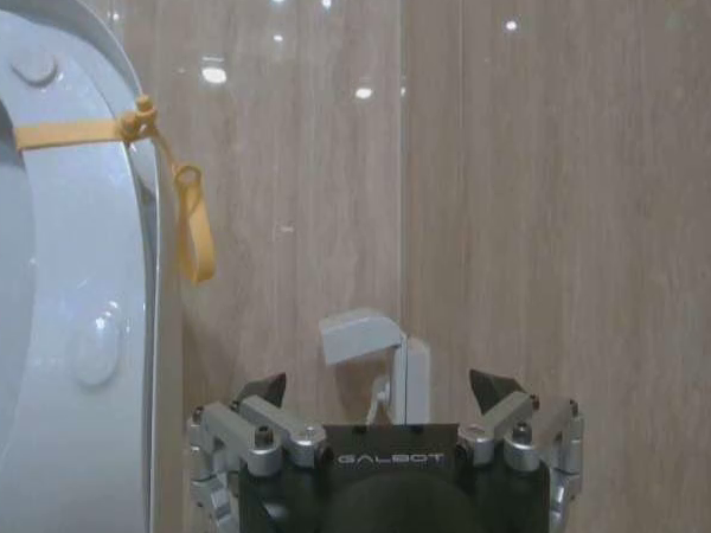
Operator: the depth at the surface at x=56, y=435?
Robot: 0.266 m or so.
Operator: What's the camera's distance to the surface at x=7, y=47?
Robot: The depth is 0.330 m.
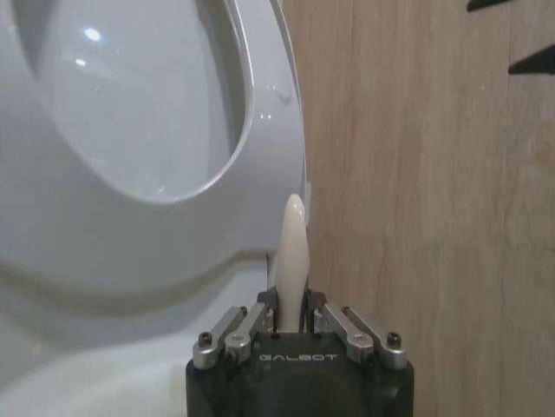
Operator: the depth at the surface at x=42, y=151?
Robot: 0.191 m or so.
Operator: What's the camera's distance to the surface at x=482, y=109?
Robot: The depth is 0.466 m.
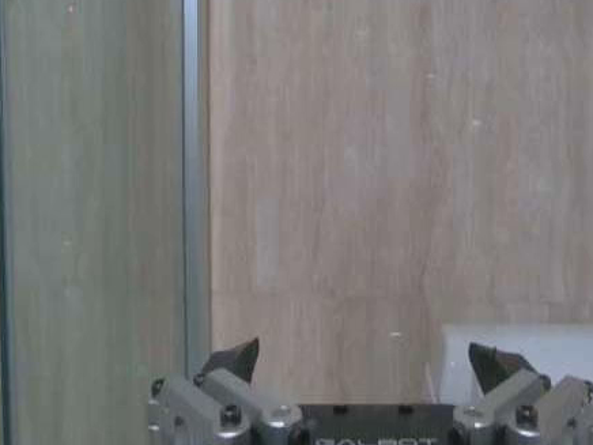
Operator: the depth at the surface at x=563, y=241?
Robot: 0.673 m or so.
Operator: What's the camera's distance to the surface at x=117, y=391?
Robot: The depth is 0.714 m.
